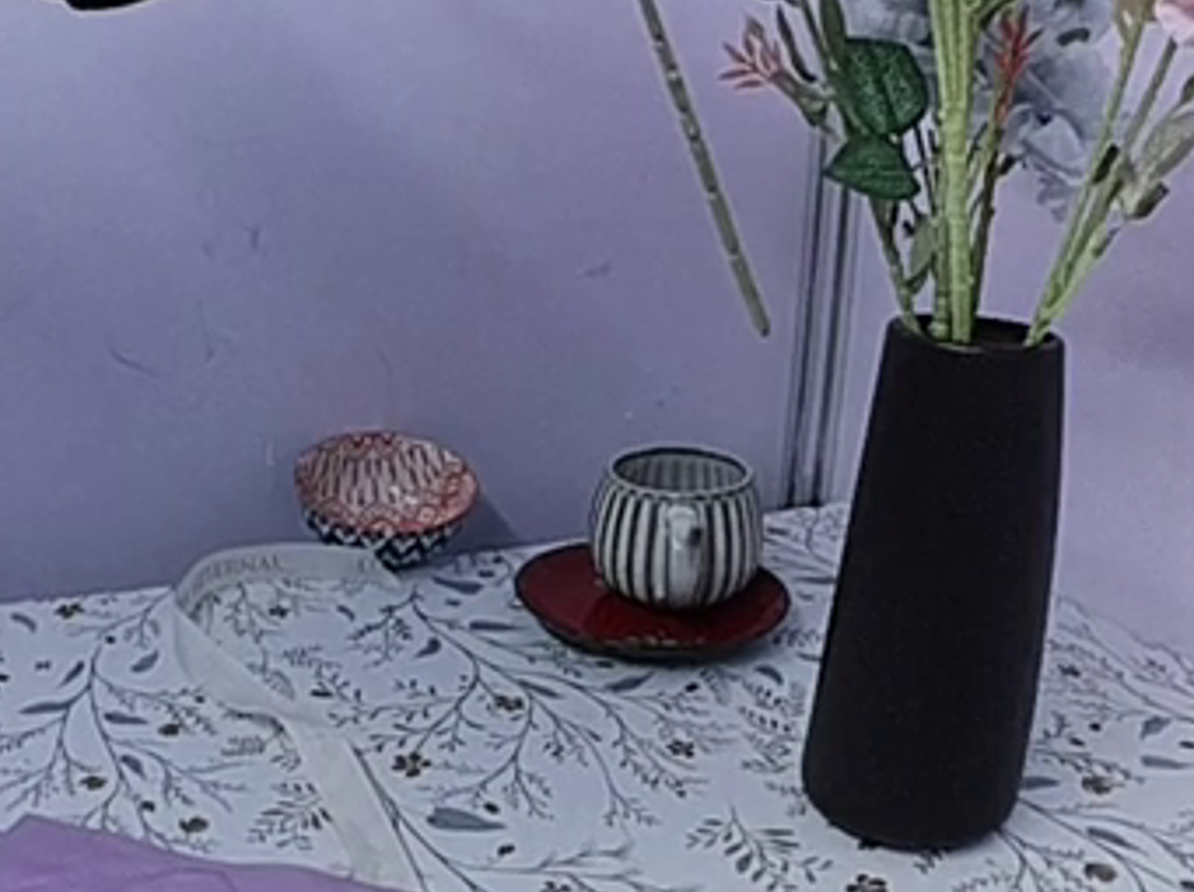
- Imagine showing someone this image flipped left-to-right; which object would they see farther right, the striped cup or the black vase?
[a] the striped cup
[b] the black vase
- a
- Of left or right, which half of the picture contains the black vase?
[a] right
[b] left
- a
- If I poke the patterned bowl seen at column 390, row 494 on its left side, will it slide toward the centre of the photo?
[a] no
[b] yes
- b
